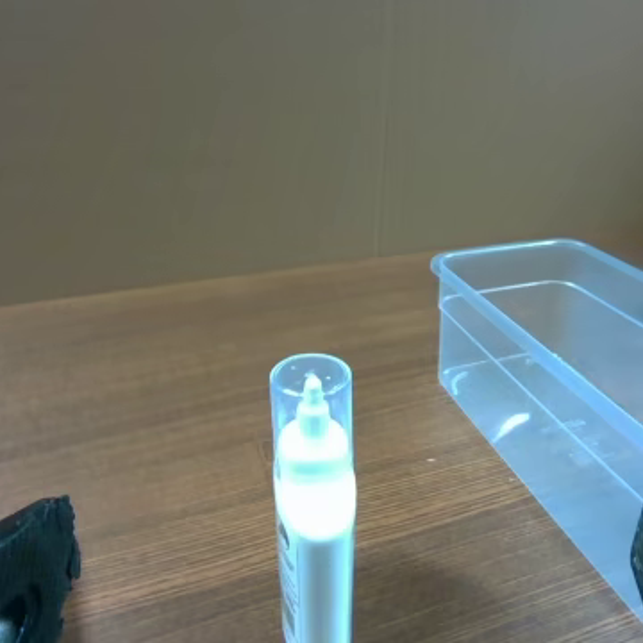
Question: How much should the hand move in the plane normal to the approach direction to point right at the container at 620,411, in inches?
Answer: Right by 4.5 inches, then down by 2.9 inches

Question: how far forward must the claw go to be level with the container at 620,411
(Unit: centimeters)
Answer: 13.8 centimeters

